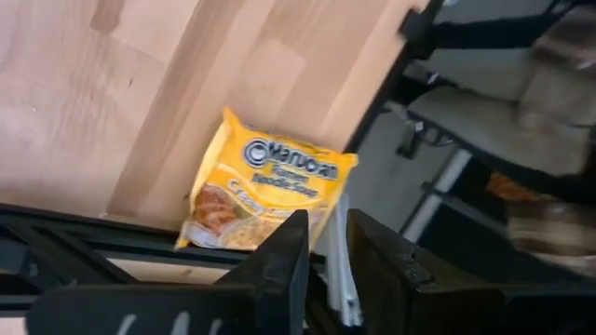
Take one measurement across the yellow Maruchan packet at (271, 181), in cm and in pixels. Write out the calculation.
True size ≈ 10.8 cm
Edges: (247, 249), (288, 137)
Size in pixels = sqrt((288 - 247)^2 + (249 - 137)^2) = 119 px
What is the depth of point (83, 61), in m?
0.18
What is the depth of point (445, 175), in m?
2.08
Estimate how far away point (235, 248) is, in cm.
27.3
